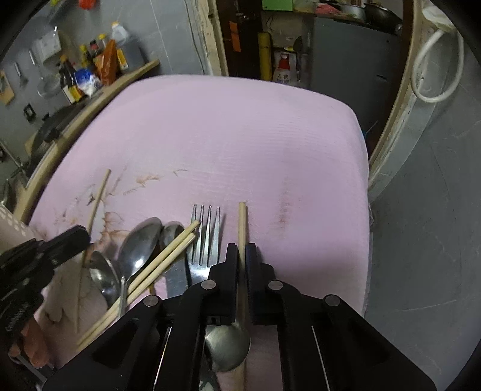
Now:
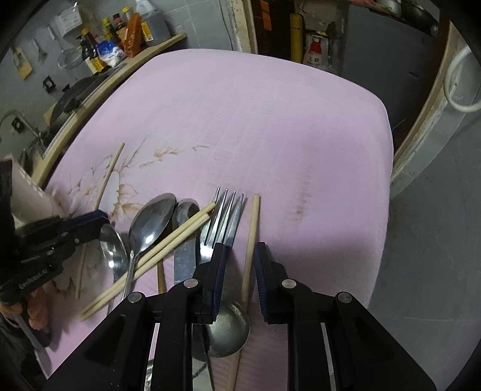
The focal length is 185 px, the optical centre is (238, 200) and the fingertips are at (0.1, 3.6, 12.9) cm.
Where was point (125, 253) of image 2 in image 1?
[117, 280]
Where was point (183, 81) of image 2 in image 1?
[158, 108]
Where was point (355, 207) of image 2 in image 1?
[336, 214]
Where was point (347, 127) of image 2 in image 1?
[319, 138]
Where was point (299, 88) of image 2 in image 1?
[269, 106]
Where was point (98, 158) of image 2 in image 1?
[80, 188]
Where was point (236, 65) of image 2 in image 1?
[208, 89]
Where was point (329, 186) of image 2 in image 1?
[308, 196]
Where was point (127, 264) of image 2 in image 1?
[118, 290]
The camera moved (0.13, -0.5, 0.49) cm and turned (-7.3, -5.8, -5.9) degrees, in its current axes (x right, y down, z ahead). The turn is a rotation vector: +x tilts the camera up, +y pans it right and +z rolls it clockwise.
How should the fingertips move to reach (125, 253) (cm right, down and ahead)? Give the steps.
Same point in image 1: (117, 280)
Lens distortion: too large to triangulate
Estimated depth ≈ 11.9 cm
Right of the camera ≈ -8.7 cm
Down from the camera ≈ 4.1 cm
From the fingertips = (right, down, depth) − fingertips = (-8.7, 4.1, 11.9) − (0.1, 3.6, 12.9) = (-8.8, 0.5, -1.0) cm
Is that point where the fingertips would close? no
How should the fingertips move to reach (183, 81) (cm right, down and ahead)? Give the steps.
Same point in image 1: (158, 108)
Lens distortion: too large to triangulate
Estimated depth ≈ 21.9 cm
Right of the camera ≈ -8.0 cm
Down from the camera ≈ -17.2 cm
From the fingertips = (right, down, depth) − fingertips = (-8.0, -17.2, 21.9) − (0.1, 3.6, 12.9) = (-8.1, -20.8, 9.0) cm
Is that point where the fingertips would close? no
